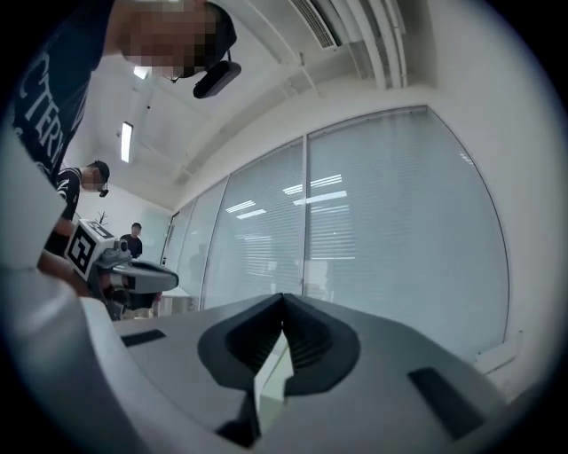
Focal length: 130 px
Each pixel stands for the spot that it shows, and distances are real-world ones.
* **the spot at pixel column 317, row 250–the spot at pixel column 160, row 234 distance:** 438.7 centimetres
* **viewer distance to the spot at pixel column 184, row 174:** 332.9 centimetres
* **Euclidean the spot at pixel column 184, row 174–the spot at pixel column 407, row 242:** 484.2 centimetres
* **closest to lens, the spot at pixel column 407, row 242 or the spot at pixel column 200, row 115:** the spot at pixel column 407, row 242
